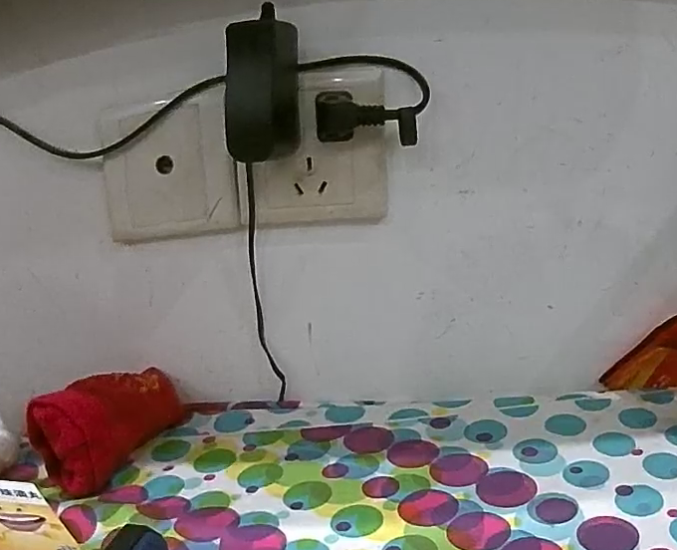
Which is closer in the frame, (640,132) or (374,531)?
(374,531)

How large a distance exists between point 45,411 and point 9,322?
0.131 meters

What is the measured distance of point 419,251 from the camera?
1.161 ft

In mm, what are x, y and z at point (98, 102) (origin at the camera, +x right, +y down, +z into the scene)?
(-149, -108, 349)

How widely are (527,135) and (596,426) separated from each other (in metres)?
0.171

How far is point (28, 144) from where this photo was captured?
1.182 ft

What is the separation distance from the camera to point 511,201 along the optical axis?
0.340m

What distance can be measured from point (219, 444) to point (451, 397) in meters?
0.146

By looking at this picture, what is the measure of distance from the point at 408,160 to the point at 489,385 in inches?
5.78

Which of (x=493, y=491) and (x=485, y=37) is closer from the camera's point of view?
(x=493, y=491)

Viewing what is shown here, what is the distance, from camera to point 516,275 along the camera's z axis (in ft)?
1.152

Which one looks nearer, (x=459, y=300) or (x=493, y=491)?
(x=493, y=491)

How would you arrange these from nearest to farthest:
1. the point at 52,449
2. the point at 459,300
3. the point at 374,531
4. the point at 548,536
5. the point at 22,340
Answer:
the point at 548,536, the point at 374,531, the point at 52,449, the point at 459,300, the point at 22,340

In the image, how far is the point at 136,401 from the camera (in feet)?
1.114

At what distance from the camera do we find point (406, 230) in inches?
13.82

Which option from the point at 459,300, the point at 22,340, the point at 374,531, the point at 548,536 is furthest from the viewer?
the point at 22,340

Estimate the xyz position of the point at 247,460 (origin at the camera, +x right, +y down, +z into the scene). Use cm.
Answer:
(-5.2, 10.1, 32.7)

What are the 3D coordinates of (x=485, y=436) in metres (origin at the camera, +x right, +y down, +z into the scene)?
(0.081, 0.089, 0.324)

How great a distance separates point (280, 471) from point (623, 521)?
0.580 ft

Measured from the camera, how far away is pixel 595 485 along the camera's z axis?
267 mm

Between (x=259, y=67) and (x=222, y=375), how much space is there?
0.641 ft

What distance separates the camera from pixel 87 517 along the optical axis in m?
0.278

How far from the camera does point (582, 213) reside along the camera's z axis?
1.105ft
